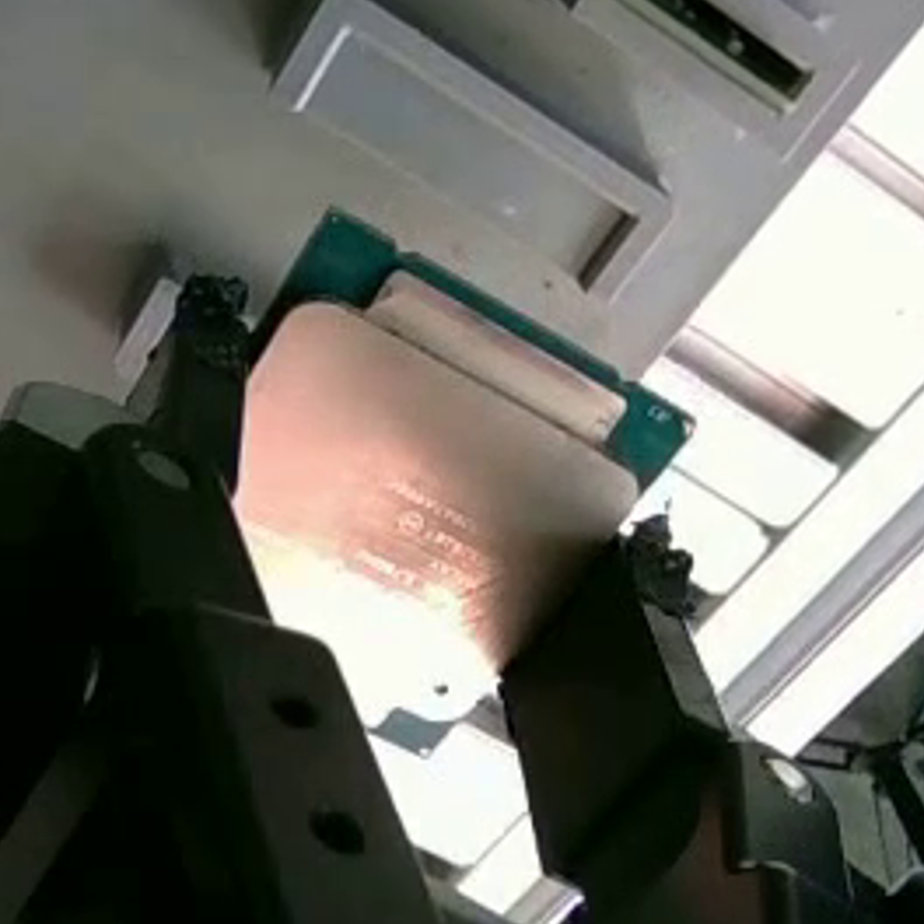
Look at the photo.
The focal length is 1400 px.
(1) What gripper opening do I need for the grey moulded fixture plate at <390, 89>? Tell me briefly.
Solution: Just about 17 mm.
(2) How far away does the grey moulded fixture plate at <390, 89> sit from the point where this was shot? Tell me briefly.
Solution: The camera is 189 mm from the grey moulded fixture plate at <390, 89>.
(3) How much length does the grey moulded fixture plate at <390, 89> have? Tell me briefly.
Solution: Around 57 mm long.
